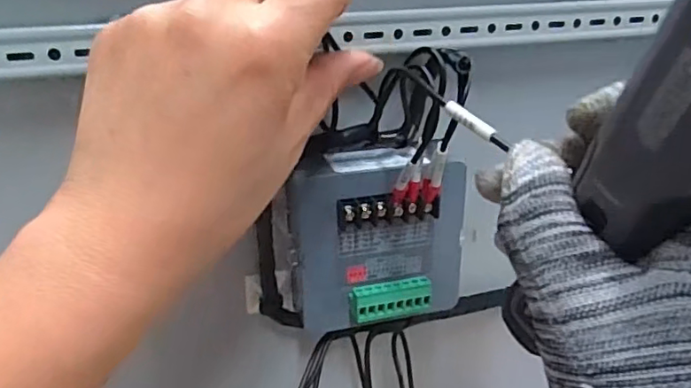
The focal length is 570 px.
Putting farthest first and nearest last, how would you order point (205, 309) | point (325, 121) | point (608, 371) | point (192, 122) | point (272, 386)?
point (272, 386) > point (205, 309) > point (325, 121) > point (192, 122) > point (608, 371)

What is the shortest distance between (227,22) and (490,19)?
154mm

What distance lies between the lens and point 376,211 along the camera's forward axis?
0.942 feet

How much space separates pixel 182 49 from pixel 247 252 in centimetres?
15.3

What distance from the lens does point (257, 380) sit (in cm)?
35.0

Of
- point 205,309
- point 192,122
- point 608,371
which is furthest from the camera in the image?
point 205,309

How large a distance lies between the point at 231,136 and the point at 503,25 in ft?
0.554

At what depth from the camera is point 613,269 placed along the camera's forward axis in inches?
6.35

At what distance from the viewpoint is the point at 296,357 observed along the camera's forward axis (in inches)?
13.81

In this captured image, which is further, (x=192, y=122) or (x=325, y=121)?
(x=325, y=121)

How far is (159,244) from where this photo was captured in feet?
0.621

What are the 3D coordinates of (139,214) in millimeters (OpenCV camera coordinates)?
(-67, 7, 187)

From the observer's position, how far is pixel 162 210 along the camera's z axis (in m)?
0.187

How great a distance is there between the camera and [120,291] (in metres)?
0.189

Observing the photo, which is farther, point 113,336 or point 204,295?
point 204,295

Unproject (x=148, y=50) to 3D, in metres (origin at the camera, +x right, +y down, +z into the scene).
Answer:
(-0.065, -0.047, 0.189)

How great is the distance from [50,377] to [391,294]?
0.164m

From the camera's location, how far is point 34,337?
0.183 meters

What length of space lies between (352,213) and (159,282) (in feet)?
0.367

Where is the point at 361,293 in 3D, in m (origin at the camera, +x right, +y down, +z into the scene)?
(0.008, 0.051, 0.292)

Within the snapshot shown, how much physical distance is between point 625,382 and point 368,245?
0.160 m

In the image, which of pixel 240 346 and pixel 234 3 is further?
pixel 240 346

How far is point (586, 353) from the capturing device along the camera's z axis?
0.520 feet
